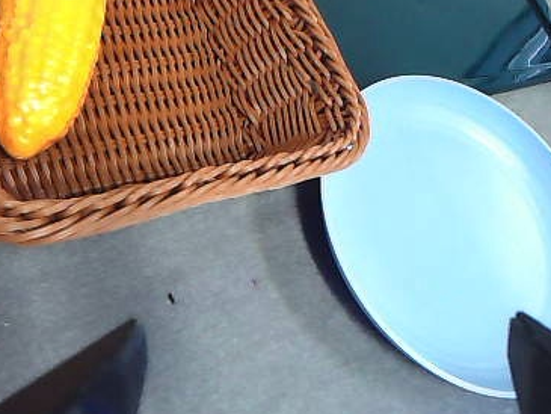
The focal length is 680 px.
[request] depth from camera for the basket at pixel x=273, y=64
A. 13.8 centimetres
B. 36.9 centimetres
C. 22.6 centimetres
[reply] B
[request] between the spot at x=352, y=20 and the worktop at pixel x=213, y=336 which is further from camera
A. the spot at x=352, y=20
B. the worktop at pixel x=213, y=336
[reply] A
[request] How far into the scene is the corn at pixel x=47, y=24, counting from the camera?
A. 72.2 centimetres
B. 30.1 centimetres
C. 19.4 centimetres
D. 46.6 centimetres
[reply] B
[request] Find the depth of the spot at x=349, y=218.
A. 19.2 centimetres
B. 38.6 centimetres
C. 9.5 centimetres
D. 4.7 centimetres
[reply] B
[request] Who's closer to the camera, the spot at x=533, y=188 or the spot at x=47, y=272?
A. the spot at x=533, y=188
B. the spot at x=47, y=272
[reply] B
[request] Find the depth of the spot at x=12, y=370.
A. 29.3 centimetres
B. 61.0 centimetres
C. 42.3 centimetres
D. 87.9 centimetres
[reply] A
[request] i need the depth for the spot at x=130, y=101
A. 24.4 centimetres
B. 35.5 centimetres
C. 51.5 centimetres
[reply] B
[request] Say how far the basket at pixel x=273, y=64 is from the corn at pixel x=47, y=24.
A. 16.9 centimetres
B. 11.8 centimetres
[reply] B
